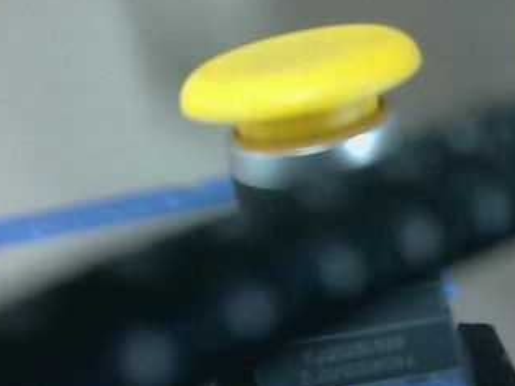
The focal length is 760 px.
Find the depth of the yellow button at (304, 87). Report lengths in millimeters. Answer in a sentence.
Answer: The range from the camera to the yellow button at (304, 87) is 146 mm.
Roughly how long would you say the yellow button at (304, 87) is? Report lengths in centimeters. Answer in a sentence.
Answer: Measured along its longest side, the yellow button at (304, 87) is about 5 cm.
